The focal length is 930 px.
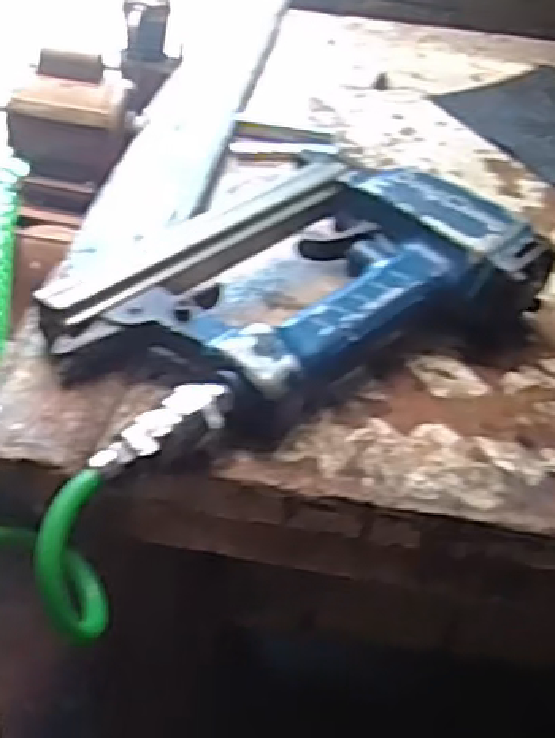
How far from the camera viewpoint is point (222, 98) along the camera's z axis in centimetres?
61.8

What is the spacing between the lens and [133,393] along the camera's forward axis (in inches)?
14.64

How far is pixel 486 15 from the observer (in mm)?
883

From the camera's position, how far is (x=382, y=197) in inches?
17.12

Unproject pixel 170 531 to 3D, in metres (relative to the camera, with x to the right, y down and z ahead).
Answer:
(-0.045, 0.069, 0.392)

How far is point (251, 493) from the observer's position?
34.8 cm

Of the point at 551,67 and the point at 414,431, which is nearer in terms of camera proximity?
the point at 414,431

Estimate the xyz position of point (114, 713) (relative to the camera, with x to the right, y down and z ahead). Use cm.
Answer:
(-16.5, 35.0, 93.8)

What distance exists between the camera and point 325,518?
0.351 m

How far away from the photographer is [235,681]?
1.034 metres

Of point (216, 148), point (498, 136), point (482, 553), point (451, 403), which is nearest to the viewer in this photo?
point (482, 553)

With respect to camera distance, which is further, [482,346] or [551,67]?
[551,67]

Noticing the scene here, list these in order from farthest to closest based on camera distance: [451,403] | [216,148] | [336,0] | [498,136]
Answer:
[336,0]
[498,136]
[216,148]
[451,403]

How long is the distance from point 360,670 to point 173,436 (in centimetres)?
83.4

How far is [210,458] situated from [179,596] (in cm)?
70.6

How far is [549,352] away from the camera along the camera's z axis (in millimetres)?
429

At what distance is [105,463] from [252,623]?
2.538 feet

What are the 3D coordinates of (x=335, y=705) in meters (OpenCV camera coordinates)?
(0.067, 0.390, 1.074)

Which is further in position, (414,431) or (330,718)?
(330,718)

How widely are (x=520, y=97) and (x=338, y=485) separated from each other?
42.5 centimetres

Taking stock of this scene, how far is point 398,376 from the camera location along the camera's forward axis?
404mm

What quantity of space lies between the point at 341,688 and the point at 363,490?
2.622 ft

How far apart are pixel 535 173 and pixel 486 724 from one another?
74.0cm
